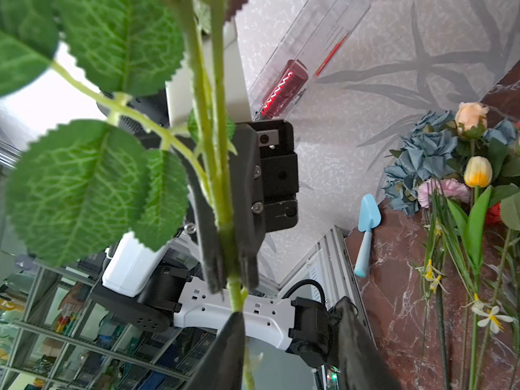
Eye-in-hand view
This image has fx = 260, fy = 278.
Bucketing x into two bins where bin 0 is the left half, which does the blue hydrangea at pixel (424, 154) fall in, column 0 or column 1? column 1
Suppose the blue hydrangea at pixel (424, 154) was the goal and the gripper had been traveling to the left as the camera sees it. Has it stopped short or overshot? overshot
